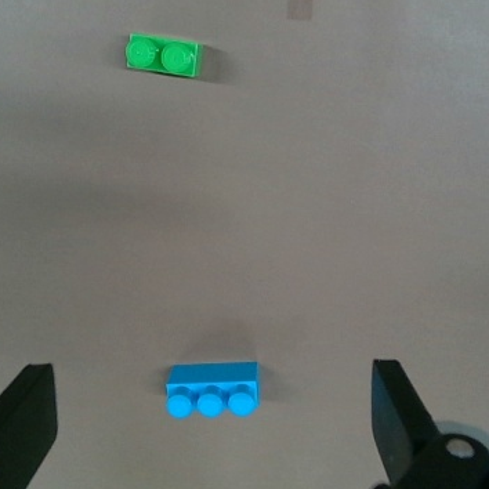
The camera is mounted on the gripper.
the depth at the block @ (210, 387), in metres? 0.551 metres
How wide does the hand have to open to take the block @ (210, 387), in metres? 0.055 metres
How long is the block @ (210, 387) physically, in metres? 0.094 metres
